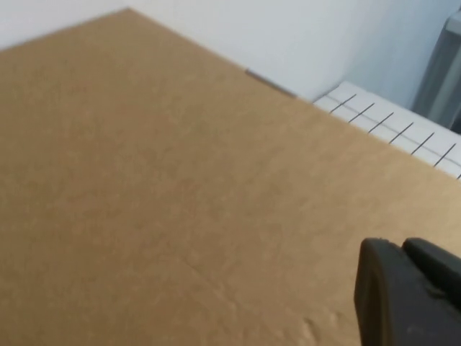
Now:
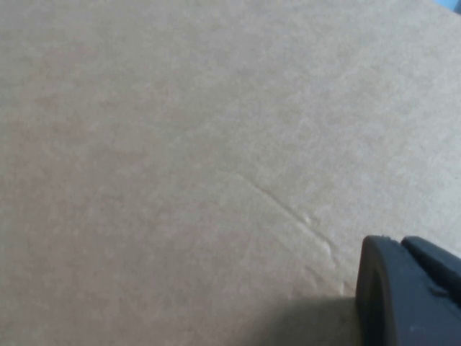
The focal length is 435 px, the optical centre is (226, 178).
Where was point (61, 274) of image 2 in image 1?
[56, 334]
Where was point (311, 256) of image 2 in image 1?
[220, 315]
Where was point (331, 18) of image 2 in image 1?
[255, 134]
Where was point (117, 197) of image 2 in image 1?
[93, 281]
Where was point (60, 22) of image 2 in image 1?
[59, 152]
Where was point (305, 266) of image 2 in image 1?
[215, 322]
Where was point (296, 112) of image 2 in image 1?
[221, 210]
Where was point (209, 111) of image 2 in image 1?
[160, 213]
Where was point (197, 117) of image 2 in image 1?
[151, 219]
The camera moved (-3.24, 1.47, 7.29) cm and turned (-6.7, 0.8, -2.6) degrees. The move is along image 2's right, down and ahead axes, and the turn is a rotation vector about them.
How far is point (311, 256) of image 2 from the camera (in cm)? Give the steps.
Match in image 1: (220, 315)
Lens distortion: small
With the camera's turn undone = (220, 315) rotated by (6.7, -0.8, 2.6) degrees = (209, 260)
Parallax in x = 209 − 311 = -102 px
Pixels from centre = 209 − 226 = -17 px
Depth = (focal length × move right − pixels from centre × move ahead) ÷ parallax = (435 × (-3.24) − (-17) × 7.29) ÷ (-102) = (-1409.4 − (-123.93)) ÷ (-102) = -1285.47 ÷ (-102) = 12.6 cm
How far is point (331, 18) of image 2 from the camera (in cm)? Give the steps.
Match in image 1: (255, 134)
Lens distortion: small
With the camera's turn undone = (255, 134) rotated by (6.7, -0.8, 2.6) degrees = (253, 83)
Parallax in x = 253 − 331 = -78 px
Pixels from centre = 253 − 226 = 27 px
Depth = (focal length × move right − pixels from centre × move ahead) ÷ parallax = (435 × (-3.24) − 27 × 7.29) ÷ (-78) = (-1409.4 − 196.83) ÷ (-78) = -1606.23 ÷ (-78) = 20.6 cm
